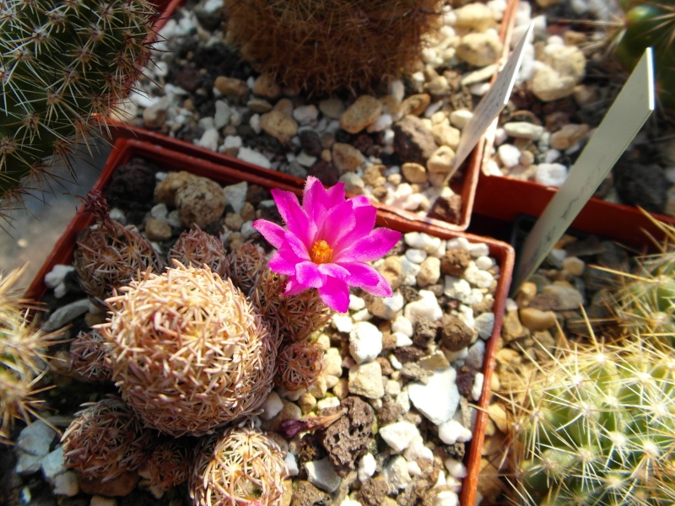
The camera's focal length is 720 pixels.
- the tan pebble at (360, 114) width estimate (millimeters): 6
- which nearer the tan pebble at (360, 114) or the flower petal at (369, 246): flower petal
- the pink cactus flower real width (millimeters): 24
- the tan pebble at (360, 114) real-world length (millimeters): 10
